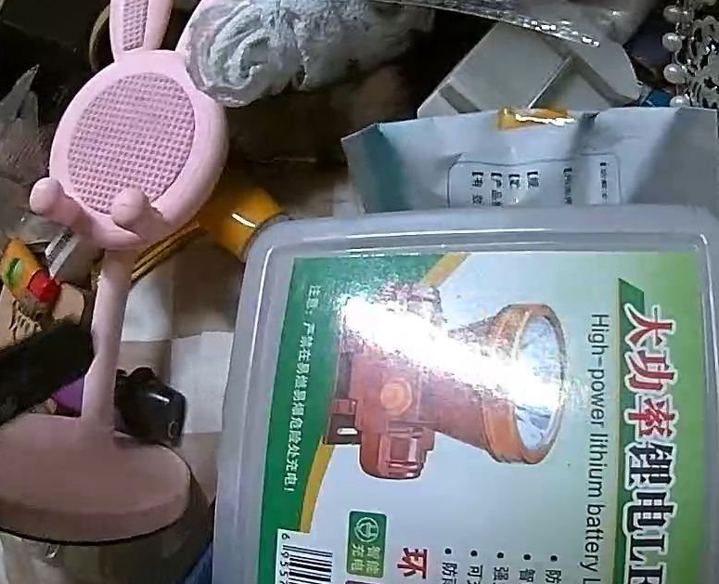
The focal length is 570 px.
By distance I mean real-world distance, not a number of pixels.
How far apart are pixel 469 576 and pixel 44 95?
29.8 centimetres

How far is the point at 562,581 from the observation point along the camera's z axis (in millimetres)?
70

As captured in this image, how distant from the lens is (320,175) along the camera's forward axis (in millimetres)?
235

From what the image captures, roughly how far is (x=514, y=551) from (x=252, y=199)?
0.19 meters

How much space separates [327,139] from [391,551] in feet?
0.56

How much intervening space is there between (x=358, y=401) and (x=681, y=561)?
0.06m

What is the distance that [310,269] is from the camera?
10.2 cm

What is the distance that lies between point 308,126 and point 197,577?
17.2 cm

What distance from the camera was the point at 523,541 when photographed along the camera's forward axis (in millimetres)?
74

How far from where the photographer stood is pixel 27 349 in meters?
0.17

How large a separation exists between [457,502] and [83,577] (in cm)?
30.0

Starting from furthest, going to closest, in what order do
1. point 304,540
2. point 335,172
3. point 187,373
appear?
1. point 187,373
2. point 335,172
3. point 304,540

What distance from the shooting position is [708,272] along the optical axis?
0.08 meters

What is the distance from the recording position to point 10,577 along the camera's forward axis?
0.33m

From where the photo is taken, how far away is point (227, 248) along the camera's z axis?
0.804 ft

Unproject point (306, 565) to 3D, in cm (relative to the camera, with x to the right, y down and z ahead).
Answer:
(-1.0, 4.3, 8.5)

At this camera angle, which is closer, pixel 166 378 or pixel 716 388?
pixel 716 388

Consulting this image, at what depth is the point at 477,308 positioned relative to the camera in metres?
0.09

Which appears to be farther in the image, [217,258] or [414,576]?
[217,258]

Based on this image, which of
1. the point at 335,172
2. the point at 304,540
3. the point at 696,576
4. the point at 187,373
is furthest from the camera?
the point at 187,373

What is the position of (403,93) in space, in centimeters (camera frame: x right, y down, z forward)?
(1.4, -7.3, 20.1)

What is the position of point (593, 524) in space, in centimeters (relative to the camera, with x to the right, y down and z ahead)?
(3.2, 3.3, 7.1)
